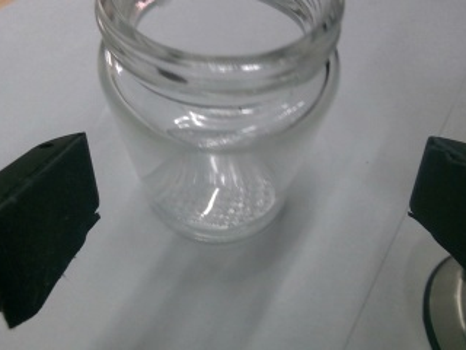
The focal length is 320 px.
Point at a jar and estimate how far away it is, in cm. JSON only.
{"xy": [220, 111], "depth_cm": 19.0}
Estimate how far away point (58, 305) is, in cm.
13.3
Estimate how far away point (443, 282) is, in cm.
13.4
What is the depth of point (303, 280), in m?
0.143
